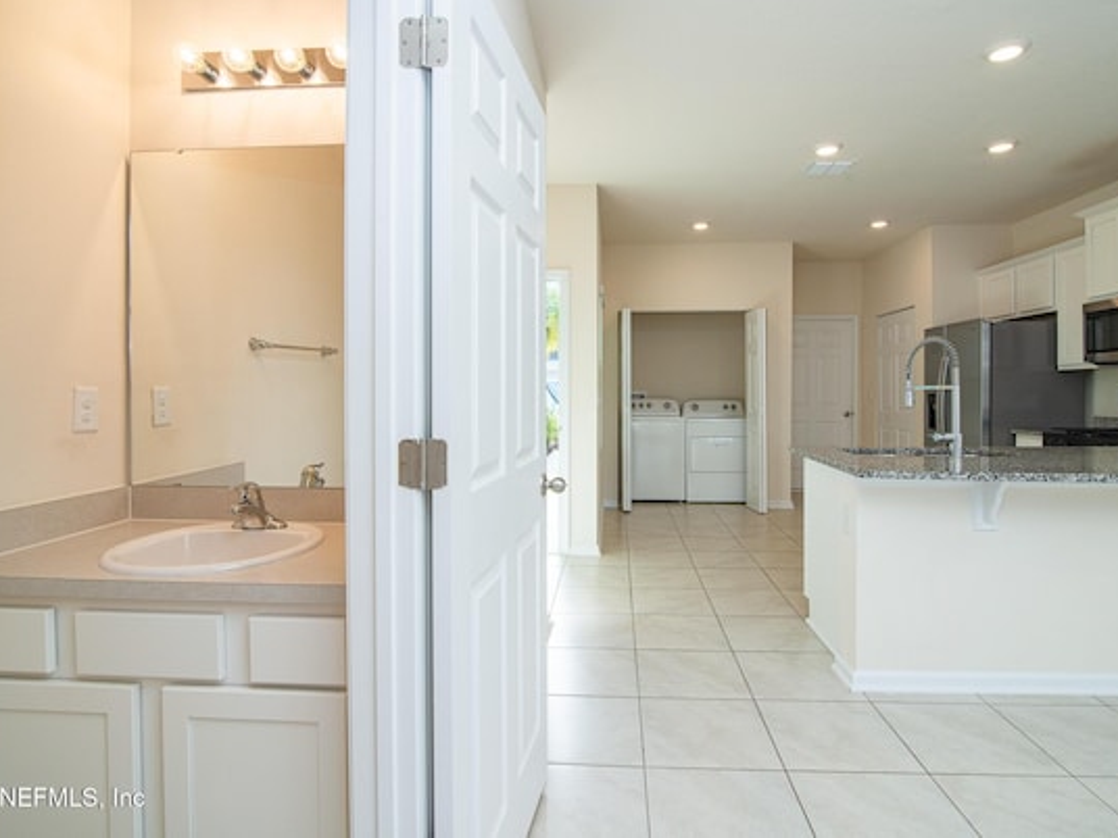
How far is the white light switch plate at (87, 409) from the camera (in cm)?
158.9
